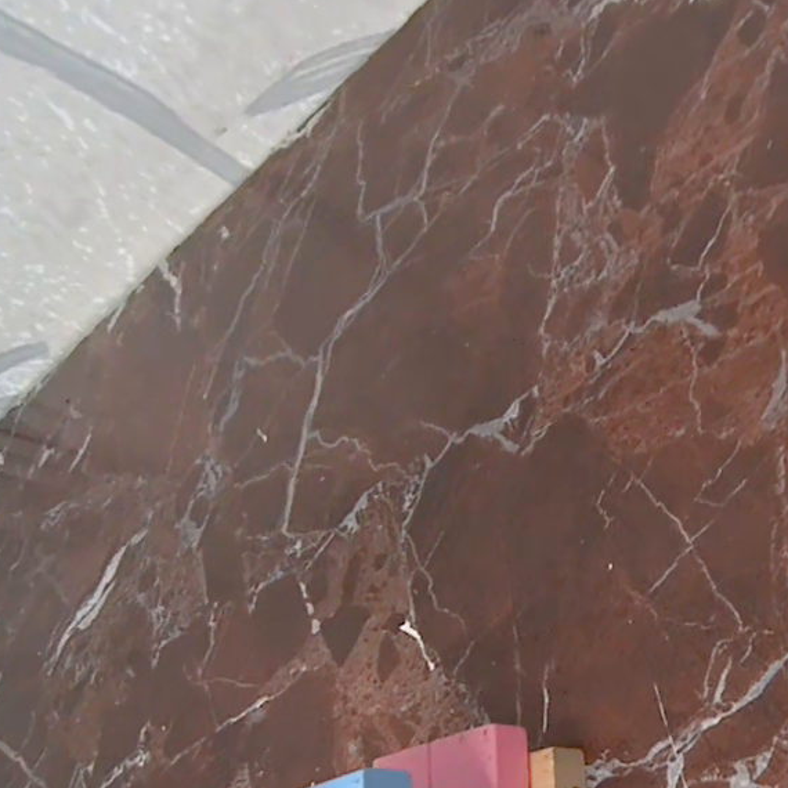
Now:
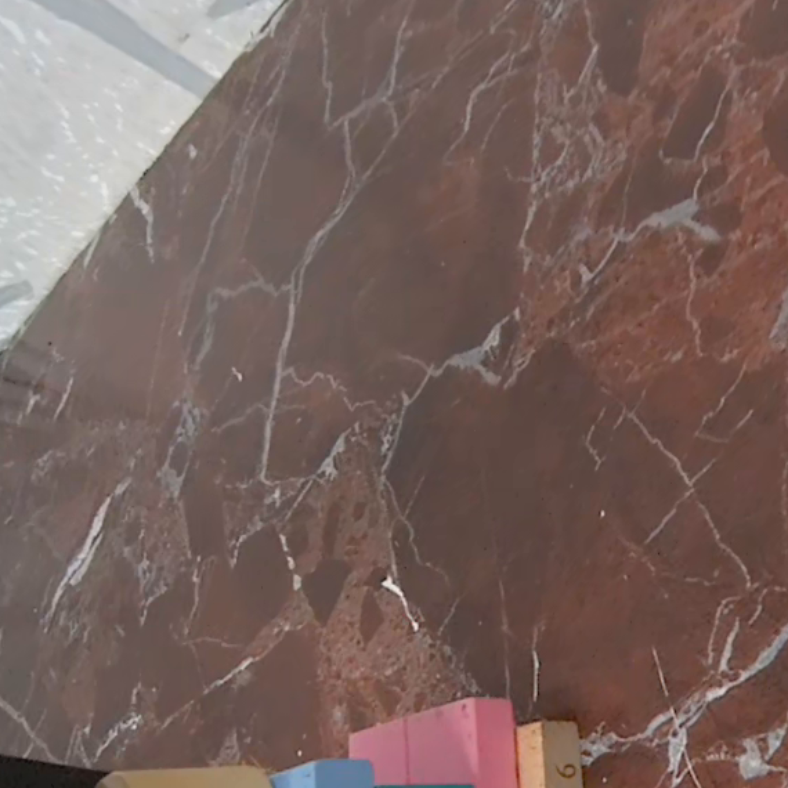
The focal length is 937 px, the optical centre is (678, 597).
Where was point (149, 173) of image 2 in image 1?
[179, 250]
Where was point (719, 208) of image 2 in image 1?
[719, 309]
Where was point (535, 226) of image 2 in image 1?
[554, 315]
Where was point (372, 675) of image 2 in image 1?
[388, 711]
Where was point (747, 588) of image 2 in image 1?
[739, 631]
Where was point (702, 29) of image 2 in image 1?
[707, 160]
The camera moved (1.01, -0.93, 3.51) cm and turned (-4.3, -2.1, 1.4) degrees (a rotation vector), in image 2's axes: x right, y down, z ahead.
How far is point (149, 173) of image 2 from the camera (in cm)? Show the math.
Match in image 1: (179, 250)
Lens distortion: small, but non-square pixels can throw off triangulation
Depth ≈ 50.7 cm
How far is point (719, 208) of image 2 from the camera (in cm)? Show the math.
Match in image 1: (719, 309)
Lens distortion: small, but non-square pixels can throw off triangulation
Depth ≈ 24.7 cm
